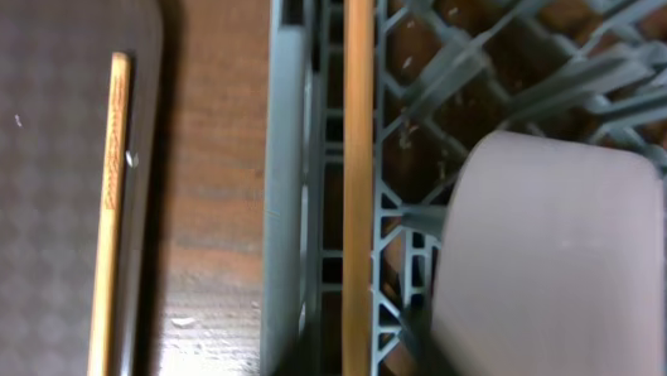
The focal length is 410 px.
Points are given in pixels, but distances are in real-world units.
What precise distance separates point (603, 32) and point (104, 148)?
256mm

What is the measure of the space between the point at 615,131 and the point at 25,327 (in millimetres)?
303

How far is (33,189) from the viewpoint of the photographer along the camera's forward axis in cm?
20.3

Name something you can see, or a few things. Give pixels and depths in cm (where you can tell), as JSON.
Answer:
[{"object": "white bowl", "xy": [550, 270]}, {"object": "rack wall", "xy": [288, 157], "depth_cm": 11.4}]

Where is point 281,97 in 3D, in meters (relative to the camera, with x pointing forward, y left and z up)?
(0.113, 0.014, 0.025)

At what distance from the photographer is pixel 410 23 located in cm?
20.3

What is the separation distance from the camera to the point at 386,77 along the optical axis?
19.9 cm

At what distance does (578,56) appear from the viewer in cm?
18.8

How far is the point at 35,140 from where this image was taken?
204mm

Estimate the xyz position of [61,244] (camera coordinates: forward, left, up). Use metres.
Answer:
(0.203, 0.130, -0.027)

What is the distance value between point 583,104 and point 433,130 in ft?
0.25

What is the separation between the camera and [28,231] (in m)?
0.20

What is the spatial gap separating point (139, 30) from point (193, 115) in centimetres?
4.7

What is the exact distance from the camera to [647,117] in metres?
0.19

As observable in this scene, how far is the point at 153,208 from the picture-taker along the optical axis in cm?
20.7
